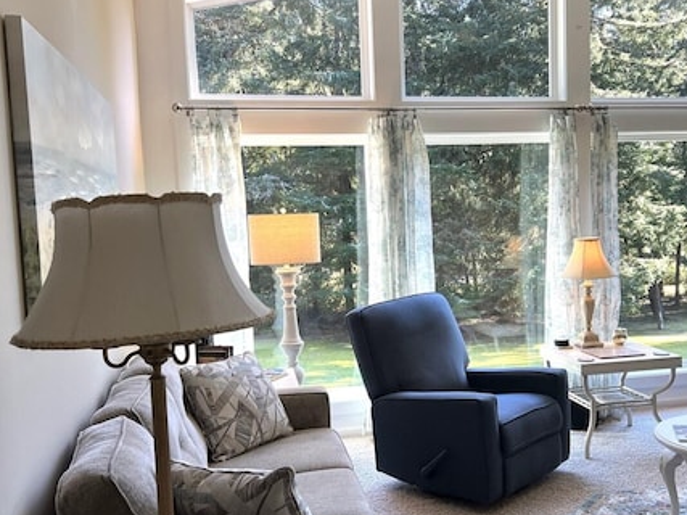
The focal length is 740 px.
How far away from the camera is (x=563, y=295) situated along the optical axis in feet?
15.5

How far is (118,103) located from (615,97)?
320 centimetres

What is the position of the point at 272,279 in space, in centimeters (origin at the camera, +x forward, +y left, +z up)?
(476, 44, -14)

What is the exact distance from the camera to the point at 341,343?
15.9 feet

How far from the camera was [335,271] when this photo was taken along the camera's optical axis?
4.78 m

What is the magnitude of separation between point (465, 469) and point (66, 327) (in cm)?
240

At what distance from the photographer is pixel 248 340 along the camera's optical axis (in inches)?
182

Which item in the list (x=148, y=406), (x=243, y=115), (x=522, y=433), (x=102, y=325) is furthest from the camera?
(x=243, y=115)

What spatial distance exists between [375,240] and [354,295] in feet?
1.33

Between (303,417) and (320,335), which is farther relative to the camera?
(320,335)

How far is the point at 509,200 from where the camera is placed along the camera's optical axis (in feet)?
16.1

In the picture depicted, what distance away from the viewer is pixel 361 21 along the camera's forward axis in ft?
15.4

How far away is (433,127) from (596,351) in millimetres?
1733

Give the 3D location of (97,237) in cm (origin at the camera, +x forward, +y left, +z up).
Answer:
(137, 44, 4)

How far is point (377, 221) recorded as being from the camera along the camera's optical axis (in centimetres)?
461

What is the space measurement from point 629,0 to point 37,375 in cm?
450

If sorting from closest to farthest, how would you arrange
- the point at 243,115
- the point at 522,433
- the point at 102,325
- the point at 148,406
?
the point at 102,325, the point at 148,406, the point at 522,433, the point at 243,115

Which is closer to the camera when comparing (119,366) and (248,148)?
(119,366)

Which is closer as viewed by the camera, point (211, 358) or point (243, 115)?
point (211, 358)

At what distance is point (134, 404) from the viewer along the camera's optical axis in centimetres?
246

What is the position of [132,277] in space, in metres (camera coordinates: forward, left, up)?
(1.34, 0.37, -0.04)

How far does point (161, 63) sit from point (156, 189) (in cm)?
74

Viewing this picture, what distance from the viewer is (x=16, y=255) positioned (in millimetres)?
1869
